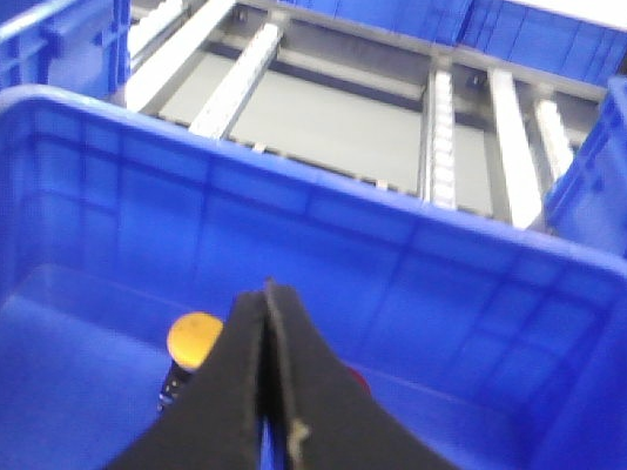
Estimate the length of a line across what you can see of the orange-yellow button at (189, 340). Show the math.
Real size ≈ 3.5 cm
Endpoints: (178, 363), (204, 312)
Size in pixels = √((204 − 178)² + (363 − 312)²) = 57 px
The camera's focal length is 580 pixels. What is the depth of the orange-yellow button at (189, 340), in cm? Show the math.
Distance = focal length × real size / size in pixels = 580 × 3.5 / 57 = 35.6 cm
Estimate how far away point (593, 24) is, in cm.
158.2
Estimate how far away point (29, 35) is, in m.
0.475
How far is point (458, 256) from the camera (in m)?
0.373
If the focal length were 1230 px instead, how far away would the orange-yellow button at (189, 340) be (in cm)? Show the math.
Distance = focal length × real size / size in pixels = 1230 × 3.5 / 57 = 75.5 cm
